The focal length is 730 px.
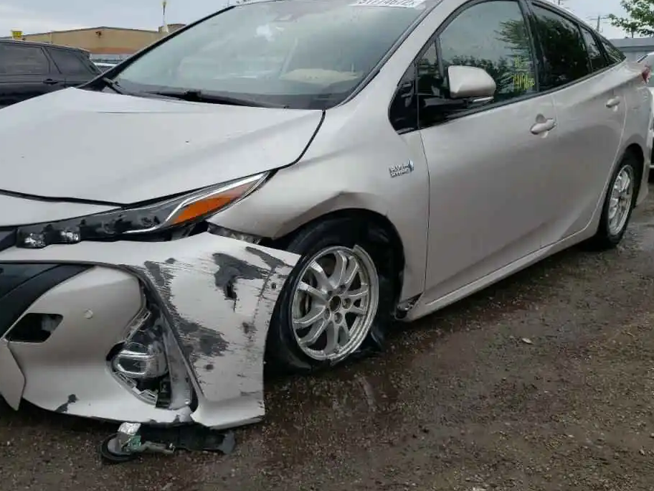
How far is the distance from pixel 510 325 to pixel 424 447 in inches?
50.4

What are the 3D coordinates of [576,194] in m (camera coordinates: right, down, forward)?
(1.37, -0.28, 4.09)

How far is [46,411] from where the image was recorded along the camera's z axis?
2477 millimetres

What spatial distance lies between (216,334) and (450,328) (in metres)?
1.55

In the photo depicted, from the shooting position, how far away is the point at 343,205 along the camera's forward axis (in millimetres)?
2582

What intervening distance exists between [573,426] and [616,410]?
0.24m

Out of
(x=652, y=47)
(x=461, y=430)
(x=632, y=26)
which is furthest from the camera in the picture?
(x=632, y=26)

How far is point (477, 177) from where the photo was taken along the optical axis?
319 cm

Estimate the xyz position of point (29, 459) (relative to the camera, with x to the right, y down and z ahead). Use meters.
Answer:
(-0.94, 0.67, 2.26)

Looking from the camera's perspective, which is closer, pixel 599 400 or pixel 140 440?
pixel 140 440

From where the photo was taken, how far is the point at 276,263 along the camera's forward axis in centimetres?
237

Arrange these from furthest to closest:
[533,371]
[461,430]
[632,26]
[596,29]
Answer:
[632,26], [596,29], [533,371], [461,430]

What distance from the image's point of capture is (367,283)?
2.87 m

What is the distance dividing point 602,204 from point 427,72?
1.99 meters

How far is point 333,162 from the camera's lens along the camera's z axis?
257 centimetres

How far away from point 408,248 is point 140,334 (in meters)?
1.15

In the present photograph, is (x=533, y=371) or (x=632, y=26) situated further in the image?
(x=632, y=26)

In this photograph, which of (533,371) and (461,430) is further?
(533,371)

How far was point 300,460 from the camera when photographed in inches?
92.5

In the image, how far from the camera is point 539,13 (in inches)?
158

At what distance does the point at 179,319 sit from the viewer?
2.19 metres

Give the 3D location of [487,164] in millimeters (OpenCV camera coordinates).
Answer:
(705, -356, 3240)

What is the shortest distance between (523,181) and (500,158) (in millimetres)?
267
